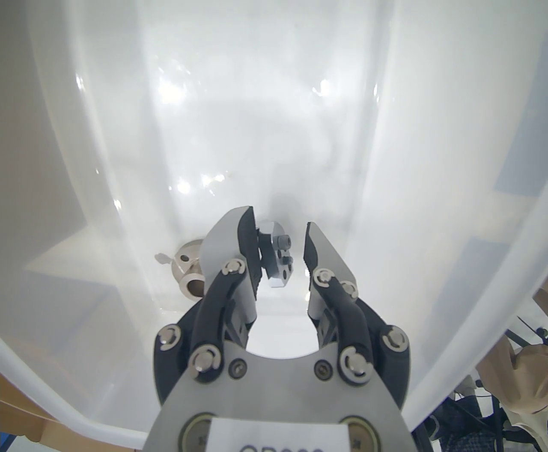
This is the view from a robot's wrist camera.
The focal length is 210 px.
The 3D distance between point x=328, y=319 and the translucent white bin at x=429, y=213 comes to 11 cm.
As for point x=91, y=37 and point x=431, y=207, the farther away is point x=431, y=207.
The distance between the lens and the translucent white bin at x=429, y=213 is 13 cm.
